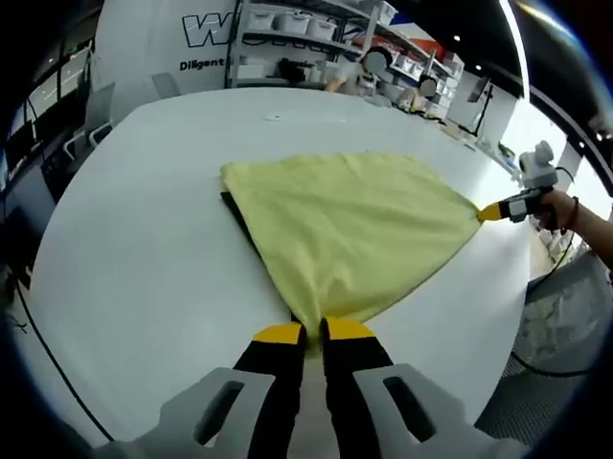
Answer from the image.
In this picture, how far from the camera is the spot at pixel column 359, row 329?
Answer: about 9.2 centimeters
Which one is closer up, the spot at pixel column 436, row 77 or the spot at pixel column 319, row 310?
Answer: the spot at pixel column 319, row 310
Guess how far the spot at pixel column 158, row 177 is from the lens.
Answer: about 20.1 centimeters
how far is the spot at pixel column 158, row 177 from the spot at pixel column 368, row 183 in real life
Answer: about 27.3 centimeters
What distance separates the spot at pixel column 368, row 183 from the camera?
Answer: about 24.8 centimeters
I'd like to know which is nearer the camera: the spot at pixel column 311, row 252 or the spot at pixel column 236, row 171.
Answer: the spot at pixel column 311, row 252
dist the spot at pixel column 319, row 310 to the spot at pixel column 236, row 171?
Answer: about 18.0 centimeters
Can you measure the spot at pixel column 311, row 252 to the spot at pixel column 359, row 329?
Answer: about 7.2 centimeters
